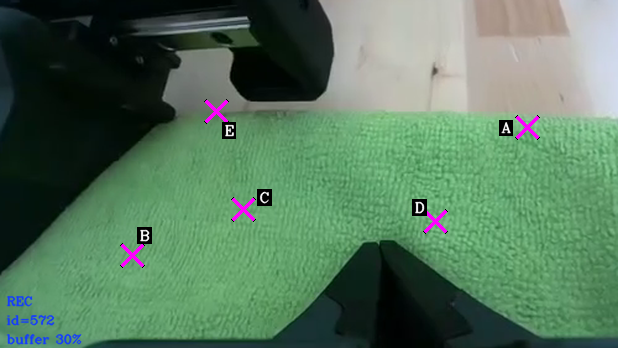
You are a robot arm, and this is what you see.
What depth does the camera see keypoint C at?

12.7 centimeters.

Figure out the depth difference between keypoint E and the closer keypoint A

4.3 centimeters.

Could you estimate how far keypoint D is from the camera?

11.0 centimeters.

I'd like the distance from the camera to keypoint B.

12.4 centimeters.

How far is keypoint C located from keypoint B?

3.6 centimeters.

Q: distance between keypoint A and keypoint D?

4.3 centimeters.

